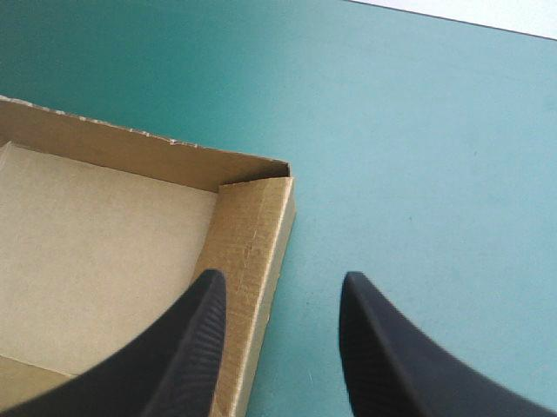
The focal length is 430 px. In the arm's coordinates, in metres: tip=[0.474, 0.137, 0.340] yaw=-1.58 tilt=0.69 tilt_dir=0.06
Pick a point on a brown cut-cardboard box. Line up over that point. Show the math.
Brown cut-cardboard box: at (117, 213)
Going straight down, the gripper lands at: (293, 322)
Offset right in the image ≈ -0.160 m
Offset up in the image ≈ 0.093 m
Image right, in the arm's axes = (cos(yaw), sin(yaw)) = (cos(-1.58), sin(-1.58)) = (-0.009, -1.000)
Image up, in the arm's axes = (-sin(yaw), cos(yaw)) = (1.000, -0.009)
Move = offset right * image right + offset up * image up = -0.160 * (-0.009, -1.000) + 0.093 * (1.000, -0.009) = (0.094, 0.159) m
Target = tip + move = (0.474, 0.137) + (0.094, 0.159) = (0.568, 0.296) m
Length of the move = sqrt(0.094^2 + 0.159^2) = 0.185 m
Lined up before the move (within 0.02 m)? 0.185 >= 0.02, so no
